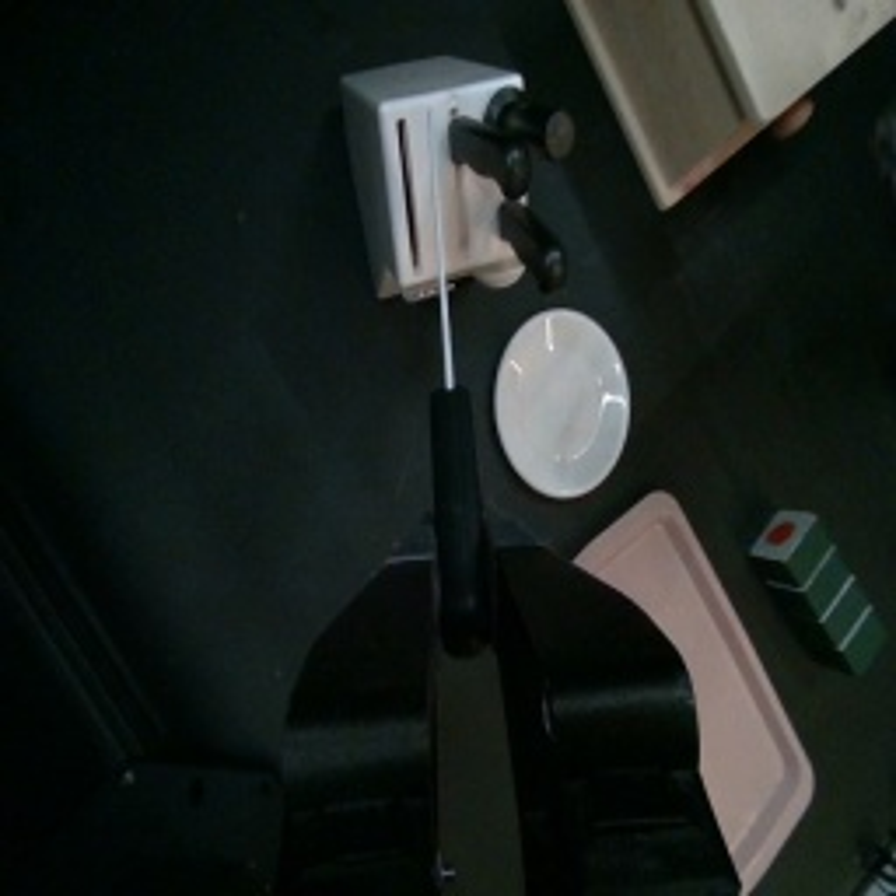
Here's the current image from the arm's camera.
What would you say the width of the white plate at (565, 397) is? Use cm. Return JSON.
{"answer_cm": 9.3}
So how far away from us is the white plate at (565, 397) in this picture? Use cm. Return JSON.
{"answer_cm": 37.4}
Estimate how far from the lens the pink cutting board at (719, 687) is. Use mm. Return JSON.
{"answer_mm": 389}
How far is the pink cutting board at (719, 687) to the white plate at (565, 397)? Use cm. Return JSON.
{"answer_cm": 19.2}
